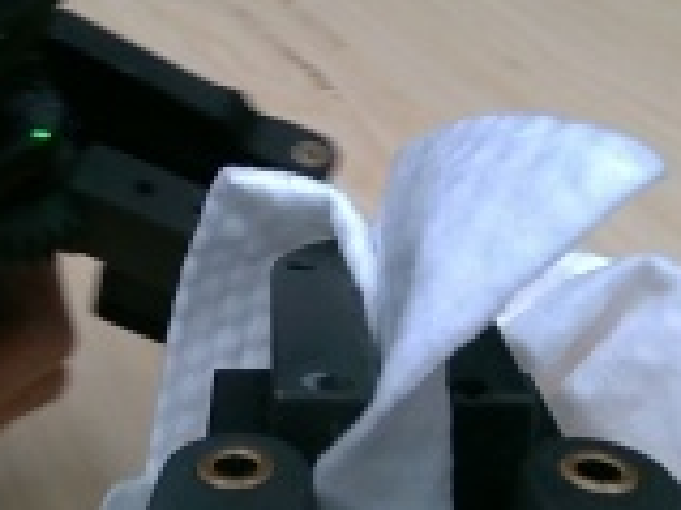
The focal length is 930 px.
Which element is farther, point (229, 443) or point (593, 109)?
point (593, 109)

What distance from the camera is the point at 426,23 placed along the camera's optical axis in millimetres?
447

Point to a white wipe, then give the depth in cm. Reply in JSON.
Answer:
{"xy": [400, 435], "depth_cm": 7.3}

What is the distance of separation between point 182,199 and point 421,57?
0.966ft

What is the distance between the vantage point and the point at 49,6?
0.110 m

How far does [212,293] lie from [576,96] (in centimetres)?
31.7

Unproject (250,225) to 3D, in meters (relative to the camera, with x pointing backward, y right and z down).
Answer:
(-0.110, -0.011, -0.004)

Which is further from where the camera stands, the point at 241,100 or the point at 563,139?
the point at 241,100

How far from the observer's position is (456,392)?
0.080 metres

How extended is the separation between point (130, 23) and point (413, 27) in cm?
13.7

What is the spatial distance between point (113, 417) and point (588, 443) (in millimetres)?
216

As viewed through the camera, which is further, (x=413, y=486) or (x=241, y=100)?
(x=241, y=100)

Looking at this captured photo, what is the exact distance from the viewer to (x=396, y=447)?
72 millimetres

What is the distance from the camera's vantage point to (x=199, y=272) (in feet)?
0.368

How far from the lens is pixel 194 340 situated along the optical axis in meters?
0.111

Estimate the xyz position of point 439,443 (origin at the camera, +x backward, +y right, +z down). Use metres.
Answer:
(-0.074, 0.008, 0.015)

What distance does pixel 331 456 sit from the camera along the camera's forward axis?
7.2cm

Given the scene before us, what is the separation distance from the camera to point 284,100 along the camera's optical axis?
0.395 metres
